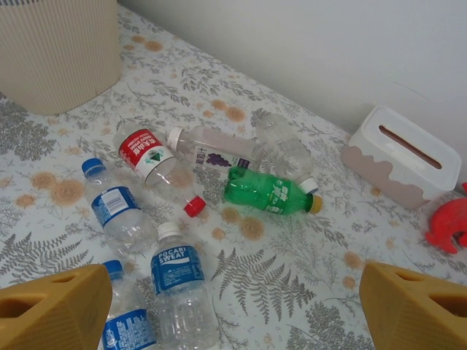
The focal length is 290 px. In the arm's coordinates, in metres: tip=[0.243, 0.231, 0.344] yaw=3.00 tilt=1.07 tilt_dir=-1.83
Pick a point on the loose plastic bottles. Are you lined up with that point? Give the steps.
Loose plastic bottles: pixel (176, 277)
Spot straight below the gripper: (186, 343)
Offset right in the picture ≈ -0.019 m
Offset up in the picture ≈ 0.068 m
Picture right, in the arm's axes = (cos(yaw), sin(yaw)) = (cos(3.00), sin(3.00)) = (-0.990, 0.141)
Picture up, in the arm's axes = (-sin(yaw), cos(yaw)) = (-0.141, -0.990)
Move = offset right · picture right + offset up · picture up = -0.019 · (-0.990, 0.141) + 0.068 · (-0.141, -0.990) = (0.009, -0.070) m
Goal = tip + move = (0.243, 0.231) + (0.009, -0.070) = (0.252, 0.161) m
Distance to move = √(0.009² + (-0.070)²) = 0.071 m
Lined up (within 0.02 m)? 0.071 ≥ 0.02, so no
